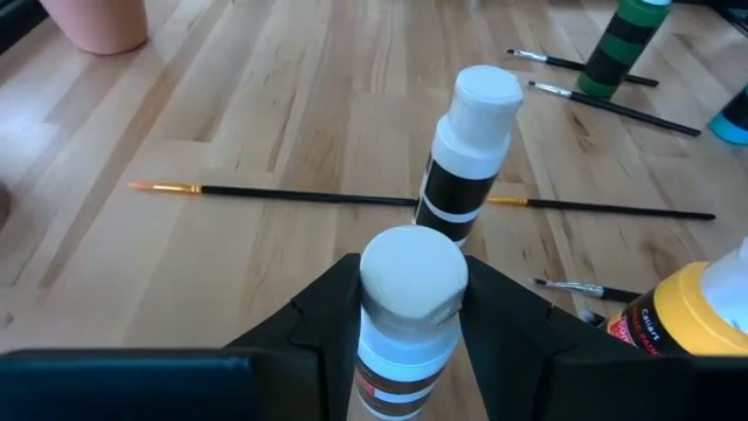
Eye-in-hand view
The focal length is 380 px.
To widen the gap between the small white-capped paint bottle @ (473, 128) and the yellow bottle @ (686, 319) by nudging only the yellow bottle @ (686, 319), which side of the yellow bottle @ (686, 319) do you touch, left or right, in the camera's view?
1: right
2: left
2
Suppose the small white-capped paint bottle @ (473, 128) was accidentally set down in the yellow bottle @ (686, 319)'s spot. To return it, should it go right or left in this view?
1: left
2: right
1
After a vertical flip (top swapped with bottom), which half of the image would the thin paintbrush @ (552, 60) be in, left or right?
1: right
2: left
1
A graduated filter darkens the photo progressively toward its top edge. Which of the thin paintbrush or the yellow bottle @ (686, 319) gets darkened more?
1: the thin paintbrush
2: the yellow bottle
1
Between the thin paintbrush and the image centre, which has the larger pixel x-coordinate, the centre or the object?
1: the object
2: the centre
1
